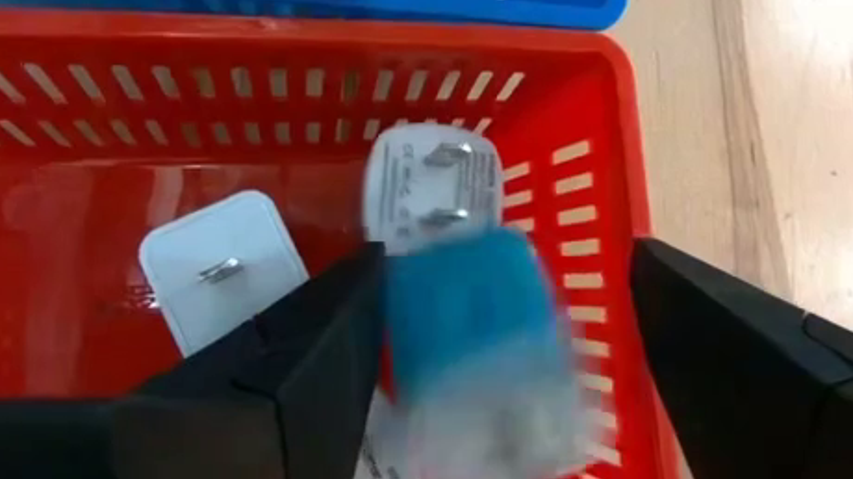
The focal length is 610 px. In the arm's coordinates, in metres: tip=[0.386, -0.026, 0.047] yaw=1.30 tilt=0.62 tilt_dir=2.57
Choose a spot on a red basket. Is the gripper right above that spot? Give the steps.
Red basket: pixel (73, 125)
Spot straight below the gripper: (515, 272)
Error right in the image ≈ -0.091 m
Error up in the image ≈ 0.032 m
Image right, in the arm's axes = (cos(yaw), sin(yaw)) = (cos(1.30), sin(1.30)) = (0.267, 0.964)
Image up, in the arm's axes = (-sin(yaw), cos(yaw)) = (-0.964, 0.267)
Move = error right × image right + error up × image up = -0.091 × (0.267, 0.964) + 0.032 × (-0.964, 0.267) = (-0.055, -0.079) m
New position = tip + move = (0.386, -0.026) + (-0.055, -0.079) = (0.331, -0.105) m
Length of the move = √((-0.055)² + (-0.079)²) = 0.096 m
Lined up (within 0.02 m)? 0.096 ≥ 0.02, so no
